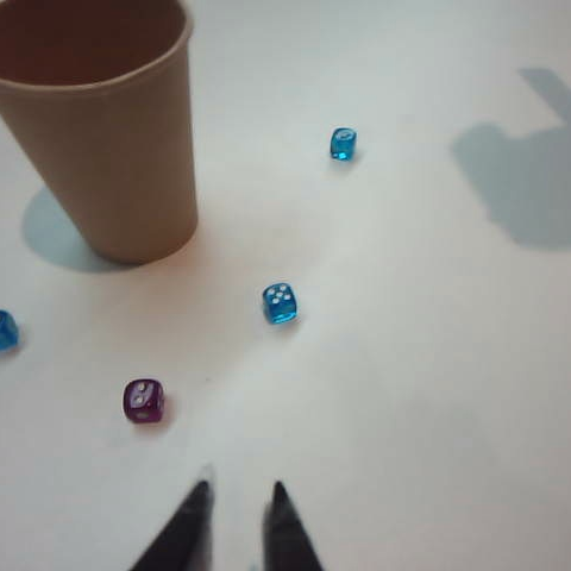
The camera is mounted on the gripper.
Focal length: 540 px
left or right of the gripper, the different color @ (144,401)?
left
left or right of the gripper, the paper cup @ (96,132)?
left
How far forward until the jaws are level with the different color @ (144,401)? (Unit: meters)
about 0.081 meters
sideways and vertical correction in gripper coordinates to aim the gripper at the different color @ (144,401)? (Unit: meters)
left: 0.043 meters, down: 0.047 meters
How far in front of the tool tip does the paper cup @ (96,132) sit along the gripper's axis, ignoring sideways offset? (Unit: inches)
about 4.4 inches
